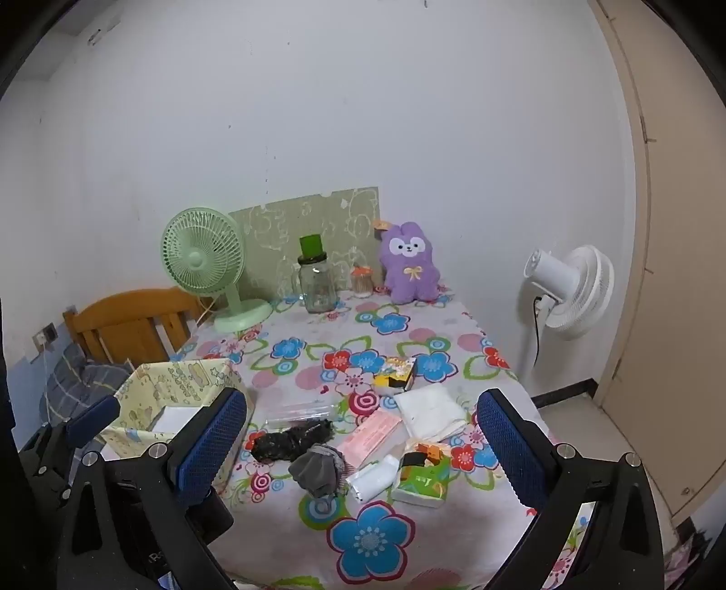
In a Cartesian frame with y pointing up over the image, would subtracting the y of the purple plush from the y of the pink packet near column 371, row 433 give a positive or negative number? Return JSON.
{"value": "negative"}

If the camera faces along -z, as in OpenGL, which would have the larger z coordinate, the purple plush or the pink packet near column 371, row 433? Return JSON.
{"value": "the pink packet"}

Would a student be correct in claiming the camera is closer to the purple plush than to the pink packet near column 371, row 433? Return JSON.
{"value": "no"}

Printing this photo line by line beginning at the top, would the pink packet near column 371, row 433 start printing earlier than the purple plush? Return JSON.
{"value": "no"}

